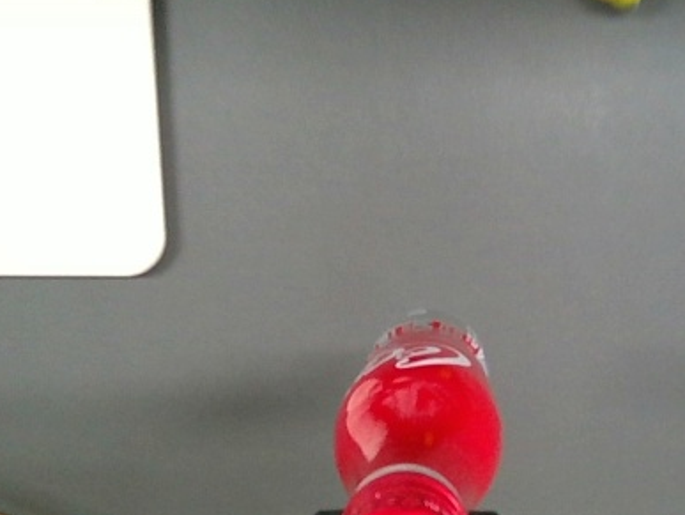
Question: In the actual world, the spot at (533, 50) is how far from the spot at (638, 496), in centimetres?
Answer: The distance is about 40.0 cm.

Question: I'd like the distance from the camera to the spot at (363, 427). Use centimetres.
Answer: Approximately 17.7 cm.

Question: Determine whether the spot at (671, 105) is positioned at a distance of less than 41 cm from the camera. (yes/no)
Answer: no

